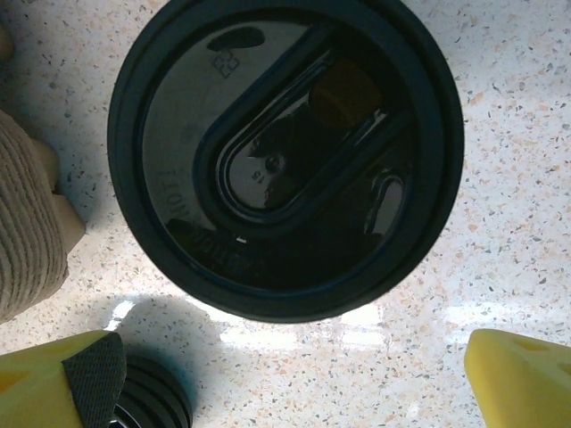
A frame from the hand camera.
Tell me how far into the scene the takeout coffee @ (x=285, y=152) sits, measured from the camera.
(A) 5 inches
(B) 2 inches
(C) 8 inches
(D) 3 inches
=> D
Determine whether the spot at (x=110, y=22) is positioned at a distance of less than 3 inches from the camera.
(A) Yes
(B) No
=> B
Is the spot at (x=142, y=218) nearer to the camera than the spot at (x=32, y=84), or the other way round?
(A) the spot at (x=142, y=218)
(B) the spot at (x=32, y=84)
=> A
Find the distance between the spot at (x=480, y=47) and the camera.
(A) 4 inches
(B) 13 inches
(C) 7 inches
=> C
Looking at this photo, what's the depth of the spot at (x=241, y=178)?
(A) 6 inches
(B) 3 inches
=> B
